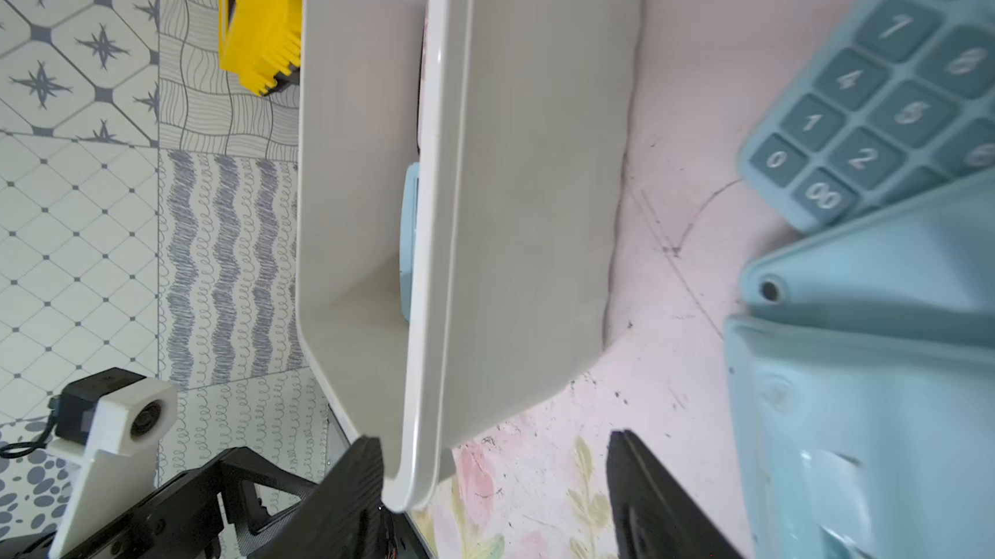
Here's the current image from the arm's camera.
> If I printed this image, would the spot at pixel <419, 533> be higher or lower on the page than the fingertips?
lower
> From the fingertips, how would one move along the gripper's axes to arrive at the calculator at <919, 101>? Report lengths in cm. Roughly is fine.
right: 14, up: 7, forward: 7
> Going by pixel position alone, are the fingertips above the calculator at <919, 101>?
no
